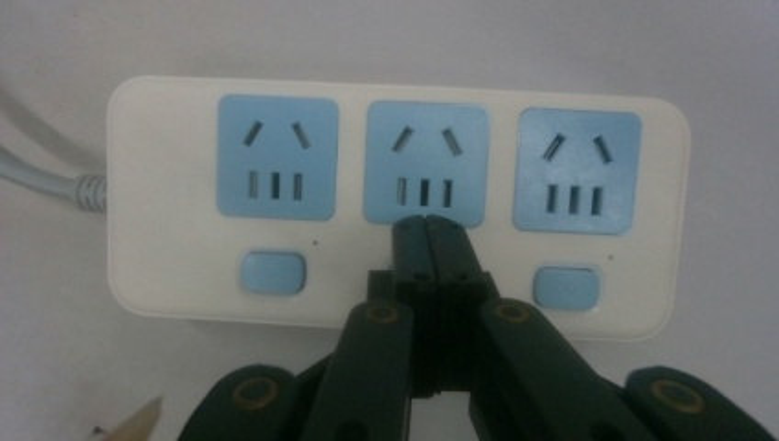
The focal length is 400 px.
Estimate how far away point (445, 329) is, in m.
0.077
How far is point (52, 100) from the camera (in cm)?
14.1
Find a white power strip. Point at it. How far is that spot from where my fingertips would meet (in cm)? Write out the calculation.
Where the fingertips would meet: pixel (420, 243), depth ~ 11.2 cm
White power strip: pixel (269, 171), depth ~ 11.2 cm
Forward = object depth - fingertip depth = 11.2 - 11.2 = 0.0 cm
Right of the fingertips ~ -4.2 cm
Down from the fingertips ~ -2.0 cm
Straight-line distance = sqrt(forward**2 + right**2 + down**2) = sqrt(0.0**2 + (-4.2)**2 + (-2.0)**2) = 4.7 cm
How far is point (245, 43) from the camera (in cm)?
13.8
